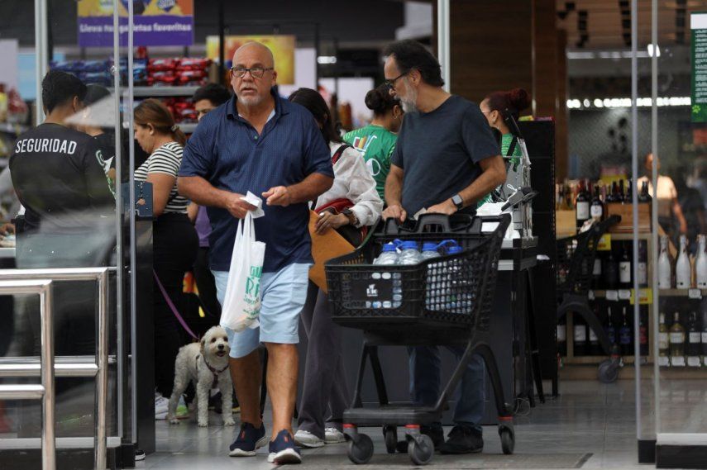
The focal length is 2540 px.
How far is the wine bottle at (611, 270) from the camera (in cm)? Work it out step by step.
Opposite edges: (610, 251), (611, 289)
Real size ≈ 26.9 cm
Size in pixels = √((611 - 610)² + (289 - 251)²) = 38 px
Depth = focal length · real size / size in pixels = 2540 · 26.9 / 38 = 1798.1 cm
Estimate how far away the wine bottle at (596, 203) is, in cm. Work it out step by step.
Opposite edges: (597, 185), (597, 220)
Real size ≈ 25.4 cm
Size in pixels = 220 - 185 = 35 px
Depth = focal length · real size / size in pixels = 2540 · 25.4 / 35 = 1843.3 cm
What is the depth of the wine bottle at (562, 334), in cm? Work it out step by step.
Opposite edges: (561, 319), (562, 356)
Real size ≈ 26.7 cm
Size in pixels = √((562 - 561)² + (356 - 319)²) = 37 px
Depth = focal length · real size / size in pixels = 2540 · 26.7 / 37 = 1832.9 cm
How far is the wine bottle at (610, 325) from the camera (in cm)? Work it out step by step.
Opposite edges: (608, 305), (612, 344)
Real size ≈ 28.5 cm
Size in pixels = √((612 - 608)² + (344 - 305)²) = 39 px
Depth = focal length · real size / size in pixels = 2540 · 28.5 / 39 = 1856.2 cm
